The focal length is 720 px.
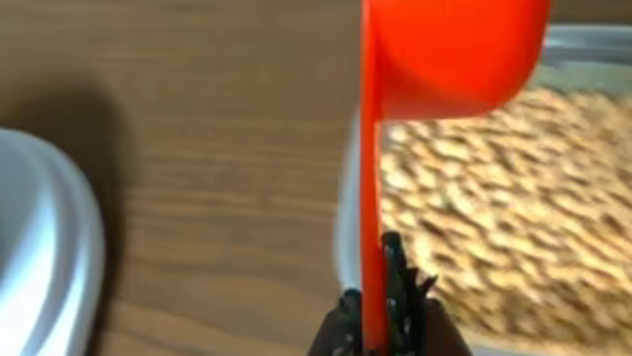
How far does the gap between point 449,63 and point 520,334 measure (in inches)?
6.35

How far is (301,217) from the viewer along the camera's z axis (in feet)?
1.083

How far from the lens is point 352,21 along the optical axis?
0.353 metres

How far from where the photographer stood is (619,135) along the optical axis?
0.807 feet

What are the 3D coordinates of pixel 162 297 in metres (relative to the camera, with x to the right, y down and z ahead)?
(-0.069, 0.054, 0.342)

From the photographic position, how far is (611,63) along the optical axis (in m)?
0.236

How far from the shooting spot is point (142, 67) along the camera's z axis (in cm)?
39.0

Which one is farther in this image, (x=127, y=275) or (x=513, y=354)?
(x=127, y=275)

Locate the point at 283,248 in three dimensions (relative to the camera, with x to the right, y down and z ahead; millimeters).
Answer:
(-13, 31, 329)

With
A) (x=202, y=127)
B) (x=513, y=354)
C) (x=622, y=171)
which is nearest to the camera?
(x=513, y=354)

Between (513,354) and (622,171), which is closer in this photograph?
(513,354)

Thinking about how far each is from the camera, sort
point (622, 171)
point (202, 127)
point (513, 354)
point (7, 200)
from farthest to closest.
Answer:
point (202, 127)
point (7, 200)
point (622, 171)
point (513, 354)

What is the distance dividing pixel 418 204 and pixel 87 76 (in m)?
0.230

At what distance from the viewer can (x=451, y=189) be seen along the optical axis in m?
0.253

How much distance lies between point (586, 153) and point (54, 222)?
22.8cm

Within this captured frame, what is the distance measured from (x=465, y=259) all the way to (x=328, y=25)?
15.9cm

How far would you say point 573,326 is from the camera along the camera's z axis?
0.778ft

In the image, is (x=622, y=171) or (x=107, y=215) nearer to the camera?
(x=622, y=171)

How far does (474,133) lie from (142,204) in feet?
0.588

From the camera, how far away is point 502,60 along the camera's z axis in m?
0.102

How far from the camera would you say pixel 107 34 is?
406 mm

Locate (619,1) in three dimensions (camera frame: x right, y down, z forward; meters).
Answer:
(0.138, -0.080, 0.308)
